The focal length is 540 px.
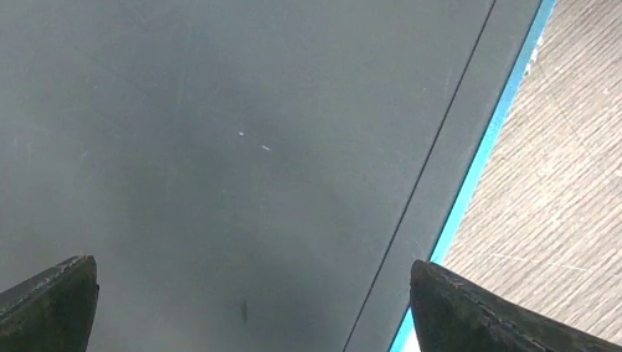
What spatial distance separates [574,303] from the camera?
0.805ft

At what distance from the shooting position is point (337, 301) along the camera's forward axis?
0.643 ft

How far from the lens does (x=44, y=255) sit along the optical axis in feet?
0.624

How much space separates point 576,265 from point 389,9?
0.464 ft

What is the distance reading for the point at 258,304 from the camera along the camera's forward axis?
194 millimetres

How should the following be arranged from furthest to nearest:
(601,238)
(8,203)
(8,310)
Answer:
(601,238), (8,203), (8,310)

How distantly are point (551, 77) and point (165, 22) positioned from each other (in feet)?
0.549

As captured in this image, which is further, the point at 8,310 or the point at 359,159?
the point at 359,159

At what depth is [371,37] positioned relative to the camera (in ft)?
0.655

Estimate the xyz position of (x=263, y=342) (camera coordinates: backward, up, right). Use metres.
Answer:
(-0.194, -0.062, -0.018)

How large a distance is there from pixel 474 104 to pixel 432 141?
20 mm

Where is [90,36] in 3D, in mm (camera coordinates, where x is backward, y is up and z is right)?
(-194, 52, -82)

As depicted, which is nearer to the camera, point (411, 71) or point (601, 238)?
point (411, 71)

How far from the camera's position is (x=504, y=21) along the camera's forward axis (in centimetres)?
20.3

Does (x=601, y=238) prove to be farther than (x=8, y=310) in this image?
Yes

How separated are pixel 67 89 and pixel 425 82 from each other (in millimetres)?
131

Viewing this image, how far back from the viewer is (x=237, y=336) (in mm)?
193

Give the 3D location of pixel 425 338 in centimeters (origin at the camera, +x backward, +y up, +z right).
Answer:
(-13.9, -4.2, 2.9)

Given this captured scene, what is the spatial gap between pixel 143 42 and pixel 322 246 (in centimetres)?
9.9

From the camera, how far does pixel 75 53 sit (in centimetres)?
19.3

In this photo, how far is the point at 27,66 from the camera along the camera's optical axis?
19.2cm

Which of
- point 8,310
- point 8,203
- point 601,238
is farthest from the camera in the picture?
point 601,238

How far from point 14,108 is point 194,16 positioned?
7.5cm
